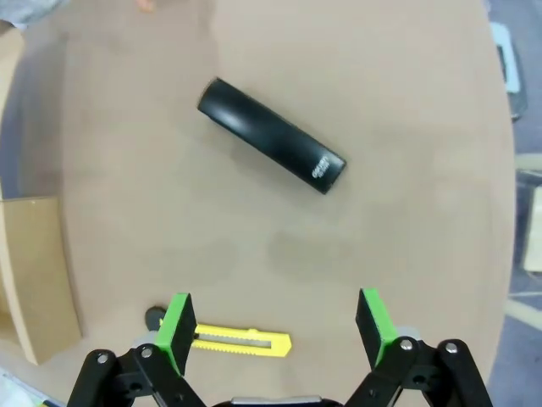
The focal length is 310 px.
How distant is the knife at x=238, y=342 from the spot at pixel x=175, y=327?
~7.0 inches
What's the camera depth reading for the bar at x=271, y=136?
~8.1 inches
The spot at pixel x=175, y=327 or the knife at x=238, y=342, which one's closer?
the spot at pixel x=175, y=327
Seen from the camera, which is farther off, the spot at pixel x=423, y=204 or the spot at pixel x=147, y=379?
the spot at pixel x=423, y=204
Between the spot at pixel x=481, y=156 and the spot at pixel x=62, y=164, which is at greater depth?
the spot at pixel x=62, y=164
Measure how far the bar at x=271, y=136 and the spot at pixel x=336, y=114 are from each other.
~2.7 inches
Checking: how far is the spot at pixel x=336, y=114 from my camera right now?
~9.4 inches
